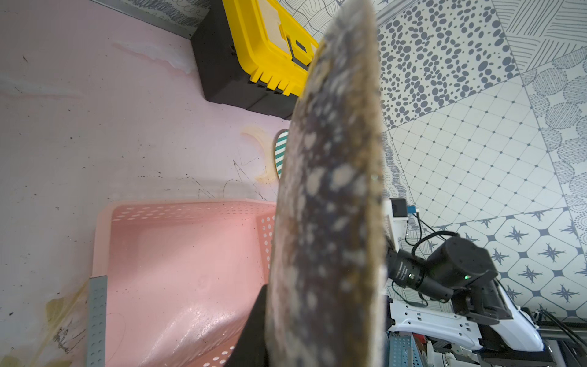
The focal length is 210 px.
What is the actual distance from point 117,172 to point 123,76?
5.97 inches

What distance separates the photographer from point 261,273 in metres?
0.420

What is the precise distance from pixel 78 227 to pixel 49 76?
18.2 cm

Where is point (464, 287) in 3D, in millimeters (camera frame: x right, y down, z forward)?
(287, 166, 337)

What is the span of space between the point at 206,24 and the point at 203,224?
365mm

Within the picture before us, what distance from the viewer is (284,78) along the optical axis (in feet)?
1.377

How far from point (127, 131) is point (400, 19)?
83.2 centimetres

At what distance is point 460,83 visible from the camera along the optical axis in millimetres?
620

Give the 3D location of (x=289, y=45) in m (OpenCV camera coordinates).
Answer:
(-0.001, -0.260, 0.428)

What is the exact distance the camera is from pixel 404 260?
36.5 centimetres

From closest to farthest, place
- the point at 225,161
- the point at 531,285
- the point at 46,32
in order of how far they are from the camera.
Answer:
1. the point at 46,32
2. the point at 225,161
3. the point at 531,285

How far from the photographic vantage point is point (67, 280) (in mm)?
220

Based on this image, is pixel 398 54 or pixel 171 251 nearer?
pixel 171 251

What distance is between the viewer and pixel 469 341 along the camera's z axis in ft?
1.199

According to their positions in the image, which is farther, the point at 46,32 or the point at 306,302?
the point at 46,32

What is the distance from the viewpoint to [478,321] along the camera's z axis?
348 mm

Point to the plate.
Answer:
[326, 206]

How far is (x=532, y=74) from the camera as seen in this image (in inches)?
21.17
